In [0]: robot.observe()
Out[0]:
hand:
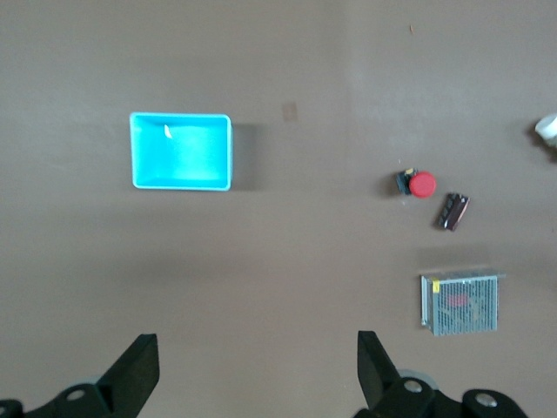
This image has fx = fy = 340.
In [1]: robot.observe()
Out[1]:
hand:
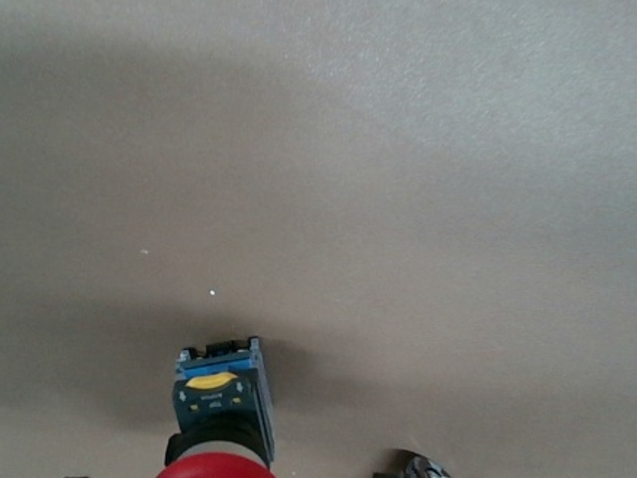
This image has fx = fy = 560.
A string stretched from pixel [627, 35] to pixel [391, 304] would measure 11.6 centimetres.
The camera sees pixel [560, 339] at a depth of 22.3 centimetres.
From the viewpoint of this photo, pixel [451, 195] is 20.2 centimetres away.
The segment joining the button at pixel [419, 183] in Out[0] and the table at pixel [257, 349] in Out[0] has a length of 40.3 centimetres.
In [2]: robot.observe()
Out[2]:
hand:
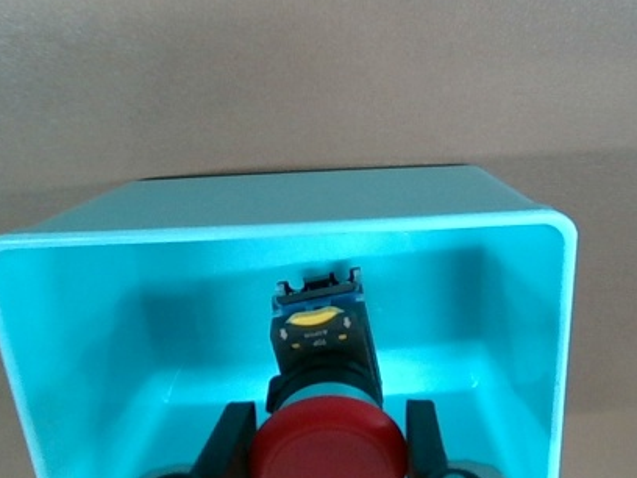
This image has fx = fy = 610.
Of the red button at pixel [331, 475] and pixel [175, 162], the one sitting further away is pixel [175, 162].
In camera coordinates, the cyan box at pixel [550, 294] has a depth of 15.4 centimetres.
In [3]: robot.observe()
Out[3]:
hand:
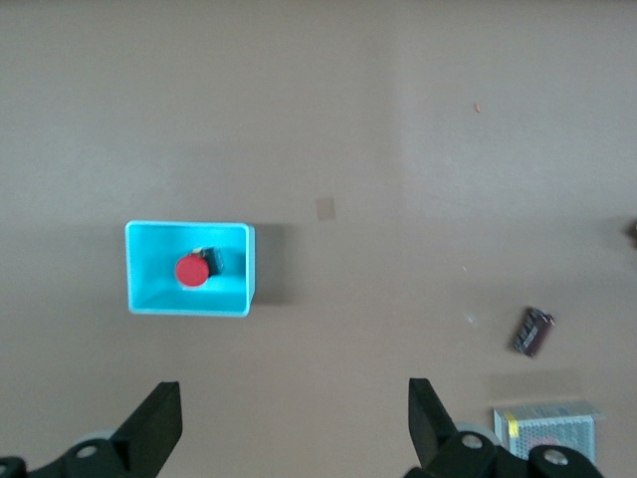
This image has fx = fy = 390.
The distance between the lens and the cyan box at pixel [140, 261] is 46.9 centimetres.
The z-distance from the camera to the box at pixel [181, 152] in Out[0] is 55.7 centimetres.
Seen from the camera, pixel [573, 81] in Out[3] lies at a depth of 47.7 centimetres.
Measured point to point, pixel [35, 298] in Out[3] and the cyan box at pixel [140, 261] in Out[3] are 19.2 centimetres apart.
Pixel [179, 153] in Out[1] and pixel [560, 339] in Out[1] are 16.0 centimetres apart.
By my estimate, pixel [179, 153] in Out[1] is 18.7 centimetres from the camera.
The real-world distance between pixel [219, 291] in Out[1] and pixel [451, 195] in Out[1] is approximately 8.9 centimetres.
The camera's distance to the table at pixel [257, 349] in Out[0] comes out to 61.6 centimetres.
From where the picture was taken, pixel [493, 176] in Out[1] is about 20.2 centimetres away.
